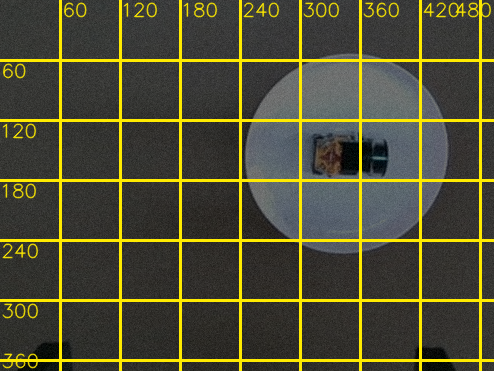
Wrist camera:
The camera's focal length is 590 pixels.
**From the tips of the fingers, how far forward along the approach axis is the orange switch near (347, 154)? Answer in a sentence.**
The orange switch near (347, 154) is 35.8 centimetres ahead.

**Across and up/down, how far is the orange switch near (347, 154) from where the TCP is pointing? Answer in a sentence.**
That's 6.8 centimetres right and 1.3 centimetres up.

